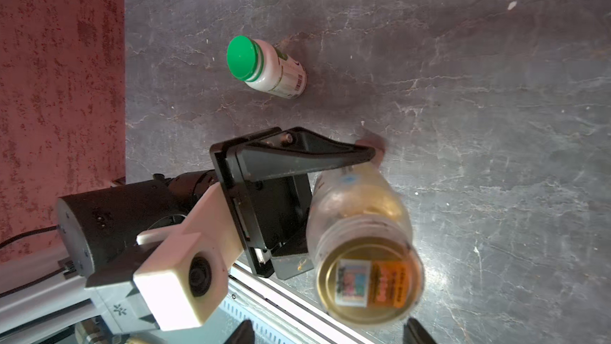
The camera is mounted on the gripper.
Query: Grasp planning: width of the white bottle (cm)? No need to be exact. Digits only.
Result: 5
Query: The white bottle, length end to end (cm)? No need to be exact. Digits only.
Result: 11
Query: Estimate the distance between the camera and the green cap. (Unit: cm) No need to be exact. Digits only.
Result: 26
